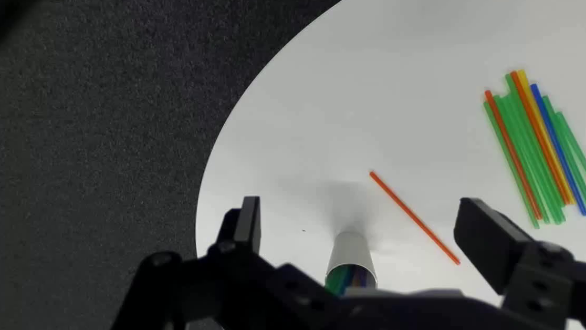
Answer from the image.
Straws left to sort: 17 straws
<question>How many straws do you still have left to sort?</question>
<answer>I have 17 straws left to sort.</answer>
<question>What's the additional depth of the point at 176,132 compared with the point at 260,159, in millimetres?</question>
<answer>853 mm.</answer>
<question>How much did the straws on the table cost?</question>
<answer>I can't tell the price of the straws from the photo.</answer>
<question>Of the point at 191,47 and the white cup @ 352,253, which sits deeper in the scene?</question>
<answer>Looks like the point at 191,47.</answer>
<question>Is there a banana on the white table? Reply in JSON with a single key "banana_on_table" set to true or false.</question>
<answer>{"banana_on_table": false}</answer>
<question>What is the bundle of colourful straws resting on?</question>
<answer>The white table.</answer>
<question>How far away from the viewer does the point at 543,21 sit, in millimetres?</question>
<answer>The depth is 494 mm.</answer>
